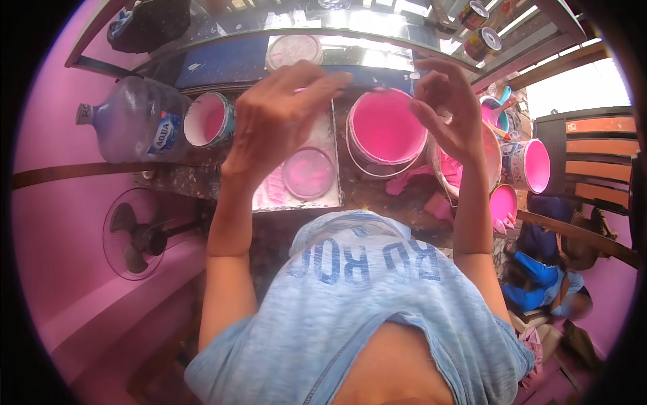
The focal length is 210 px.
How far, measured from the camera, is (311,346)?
152 mm

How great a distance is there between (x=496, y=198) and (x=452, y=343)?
0.518 metres

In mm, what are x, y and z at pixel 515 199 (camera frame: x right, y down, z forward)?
(588, -12, 458)

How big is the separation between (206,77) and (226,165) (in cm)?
64.1

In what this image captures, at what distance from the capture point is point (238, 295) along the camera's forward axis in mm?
230

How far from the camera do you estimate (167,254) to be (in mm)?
861

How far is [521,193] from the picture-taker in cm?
58.4

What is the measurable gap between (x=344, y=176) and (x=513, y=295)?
6.624ft

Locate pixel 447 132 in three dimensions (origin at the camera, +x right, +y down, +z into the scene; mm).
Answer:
(119, -72, 176)

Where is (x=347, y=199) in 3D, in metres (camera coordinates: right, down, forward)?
(0.057, -0.013, 0.642)

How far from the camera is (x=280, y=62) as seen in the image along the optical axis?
0.523 m

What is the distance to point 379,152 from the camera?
20.79 inches

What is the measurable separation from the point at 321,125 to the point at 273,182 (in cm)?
22.3

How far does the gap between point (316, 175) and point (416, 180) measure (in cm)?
30.9

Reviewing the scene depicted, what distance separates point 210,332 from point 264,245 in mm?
1283

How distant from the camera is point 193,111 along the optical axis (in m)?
0.464

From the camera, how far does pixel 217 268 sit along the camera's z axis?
0.257m

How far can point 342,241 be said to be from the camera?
27.4cm
